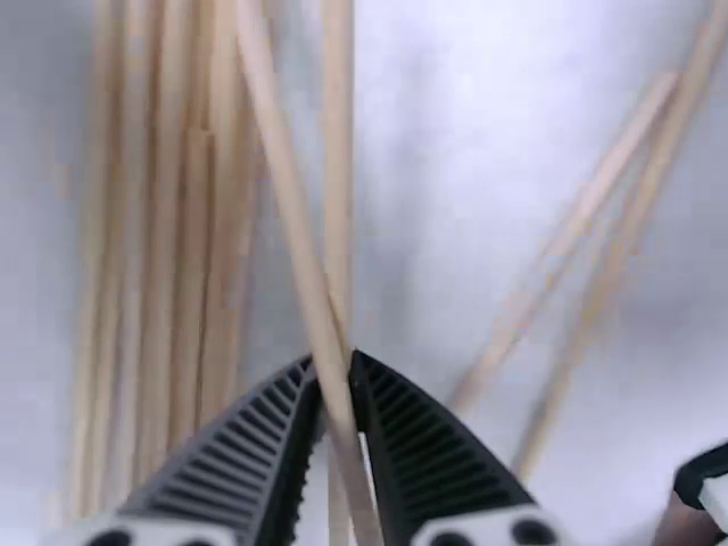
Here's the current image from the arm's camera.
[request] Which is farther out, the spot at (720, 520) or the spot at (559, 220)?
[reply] The spot at (720, 520) is farther.
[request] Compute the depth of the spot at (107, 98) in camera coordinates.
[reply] I'd estimate 4.8 inches.
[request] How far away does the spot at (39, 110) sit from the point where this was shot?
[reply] That's 4.8 inches.
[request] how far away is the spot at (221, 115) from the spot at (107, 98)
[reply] They're about 1.1 inches apart.
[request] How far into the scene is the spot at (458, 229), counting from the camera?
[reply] Roughly 5.5 inches.
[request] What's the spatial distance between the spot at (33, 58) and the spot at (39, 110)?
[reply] roughly 0.5 inches
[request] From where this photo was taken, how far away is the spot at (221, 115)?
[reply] It's roughly 4.8 inches from the lens.
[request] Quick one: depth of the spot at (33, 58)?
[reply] Somewhere near 4.6 inches.
